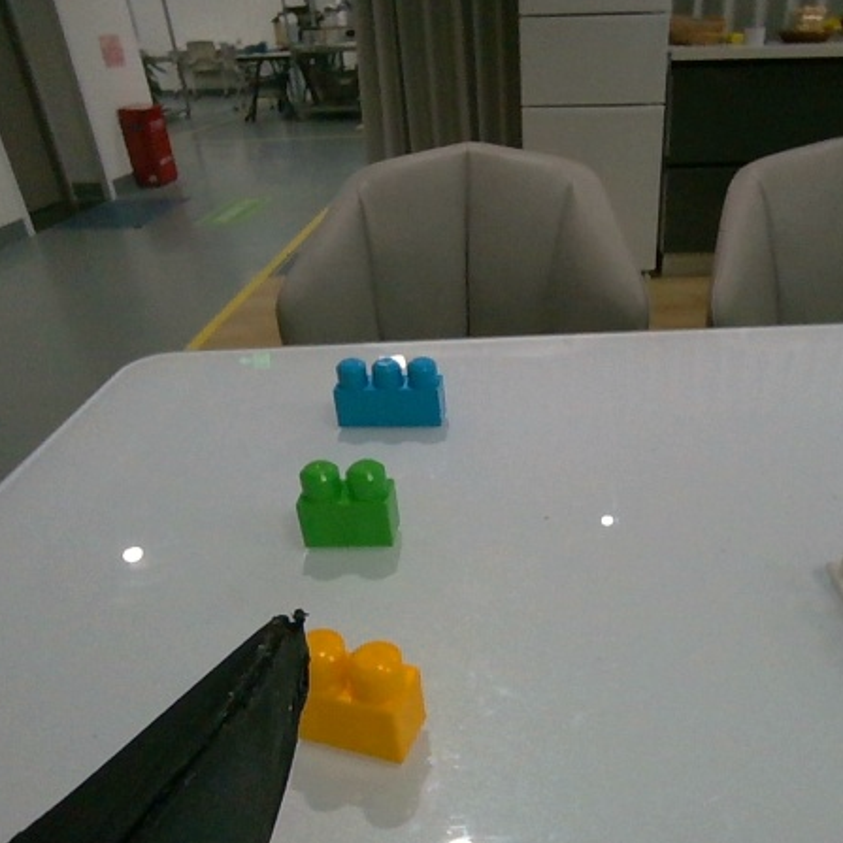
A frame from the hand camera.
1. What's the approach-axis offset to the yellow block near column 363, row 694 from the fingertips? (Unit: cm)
17.8 cm
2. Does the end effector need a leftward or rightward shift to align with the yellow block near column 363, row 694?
Left
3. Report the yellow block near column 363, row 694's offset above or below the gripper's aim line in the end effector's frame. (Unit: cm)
Down 21.8 cm
